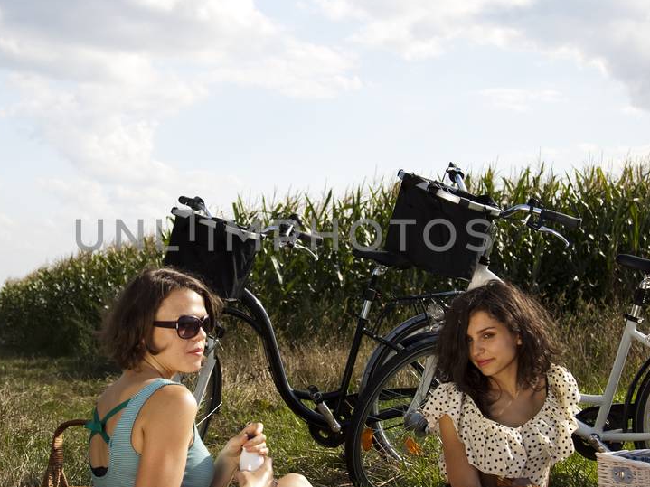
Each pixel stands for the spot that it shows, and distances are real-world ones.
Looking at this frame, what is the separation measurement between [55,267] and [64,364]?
36.1 ft

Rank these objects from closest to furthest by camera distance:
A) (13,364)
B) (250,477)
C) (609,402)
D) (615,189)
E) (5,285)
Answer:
(250,477) < (609,402) < (615,189) < (13,364) < (5,285)

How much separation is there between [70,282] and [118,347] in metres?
16.3

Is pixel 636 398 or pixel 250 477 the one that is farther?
pixel 636 398

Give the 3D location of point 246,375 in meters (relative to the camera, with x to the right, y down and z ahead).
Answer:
(-0.77, 1.28, 9.34)

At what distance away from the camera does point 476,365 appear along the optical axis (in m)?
3.71

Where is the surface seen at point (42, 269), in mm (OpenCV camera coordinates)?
(-8100, 755, 27287)

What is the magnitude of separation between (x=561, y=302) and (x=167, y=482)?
27.5ft

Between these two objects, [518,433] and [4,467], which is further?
[4,467]

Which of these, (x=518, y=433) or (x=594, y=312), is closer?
(x=518, y=433)

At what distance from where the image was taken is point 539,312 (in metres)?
3.78

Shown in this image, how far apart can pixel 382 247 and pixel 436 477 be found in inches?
57.0

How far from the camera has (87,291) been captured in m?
17.3

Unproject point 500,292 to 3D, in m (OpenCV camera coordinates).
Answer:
(0.66, 0.18, 3.69)

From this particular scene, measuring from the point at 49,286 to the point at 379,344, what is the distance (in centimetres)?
1759

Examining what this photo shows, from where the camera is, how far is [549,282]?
11.0 m

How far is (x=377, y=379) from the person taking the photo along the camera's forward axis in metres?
4.86

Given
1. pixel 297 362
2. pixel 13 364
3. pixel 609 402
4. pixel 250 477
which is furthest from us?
pixel 13 364

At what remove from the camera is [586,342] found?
365 inches

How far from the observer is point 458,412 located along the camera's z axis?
3.61m

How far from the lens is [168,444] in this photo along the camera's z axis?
9.53 ft

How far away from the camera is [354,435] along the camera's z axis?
16.0 feet

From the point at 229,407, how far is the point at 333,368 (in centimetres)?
107
